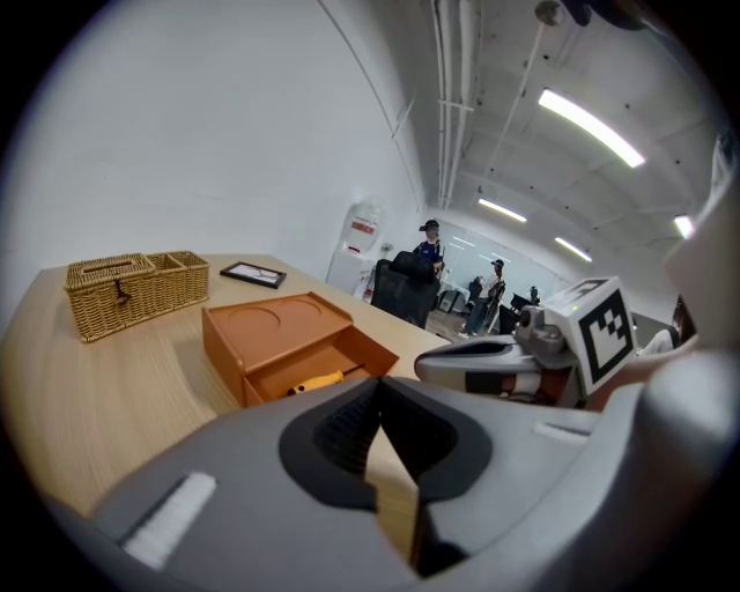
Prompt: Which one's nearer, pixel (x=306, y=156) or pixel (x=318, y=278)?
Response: pixel (x=306, y=156)

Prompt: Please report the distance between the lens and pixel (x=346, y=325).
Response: 34.5 centimetres

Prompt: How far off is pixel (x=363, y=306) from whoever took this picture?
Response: 65.5 centimetres

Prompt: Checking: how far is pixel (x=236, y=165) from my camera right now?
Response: 49.7 centimetres

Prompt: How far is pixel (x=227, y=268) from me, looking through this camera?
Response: 48.5 centimetres

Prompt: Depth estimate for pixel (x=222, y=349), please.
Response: 17.4 centimetres

